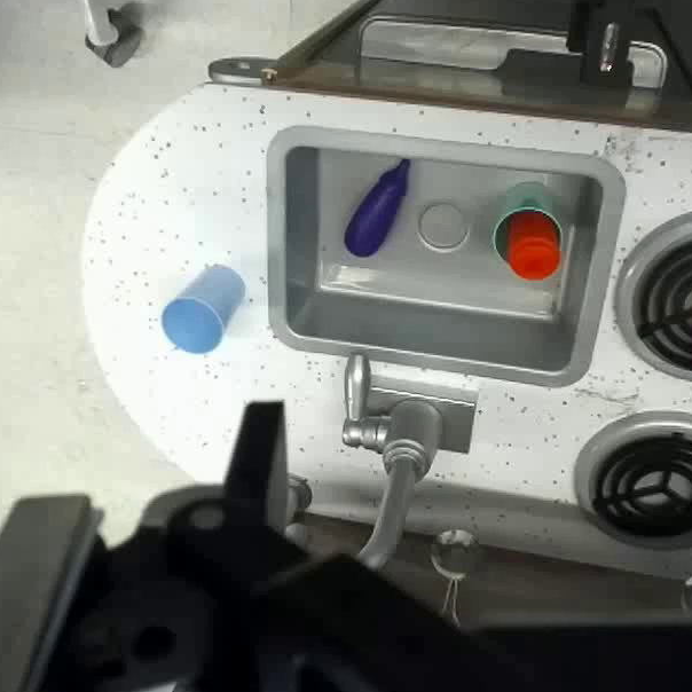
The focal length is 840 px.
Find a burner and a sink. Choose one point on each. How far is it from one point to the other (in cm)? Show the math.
Burner: at (682, 288), depth: about 58.9 cm
Sink: at (434, 335), depth: about 68.8 cm
Offset across the image: about 17.0 cm
Depth offset = 68.8 - 58.9 = 9.9 cm
Distance = sqrt(offset across the image^2 + depth offset^2) = sqrt(17.0^2 + 9.9^2) = 19.7 cm
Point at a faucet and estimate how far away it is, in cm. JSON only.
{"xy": [414, 432], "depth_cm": 67.3}
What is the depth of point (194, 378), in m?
0.741
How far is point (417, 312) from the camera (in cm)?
70.9
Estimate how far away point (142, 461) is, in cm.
171.1
